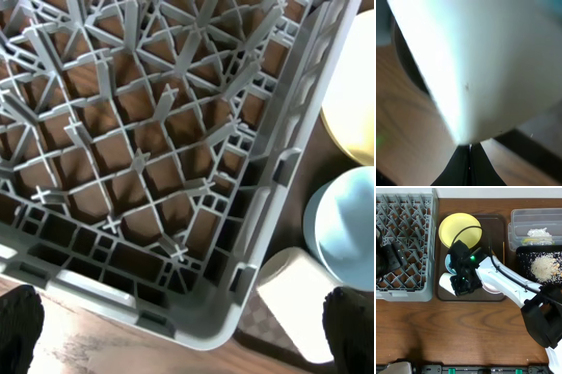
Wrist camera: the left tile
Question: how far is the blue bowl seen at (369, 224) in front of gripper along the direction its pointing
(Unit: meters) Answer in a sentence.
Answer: The forward distance from the fingertips along the tool axis to the blue bowl seen at (369, 224) is 0.243 meters.

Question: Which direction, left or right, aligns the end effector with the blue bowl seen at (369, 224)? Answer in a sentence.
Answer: To center on the blue bowl seen at (369, 224), the arm must translate right.

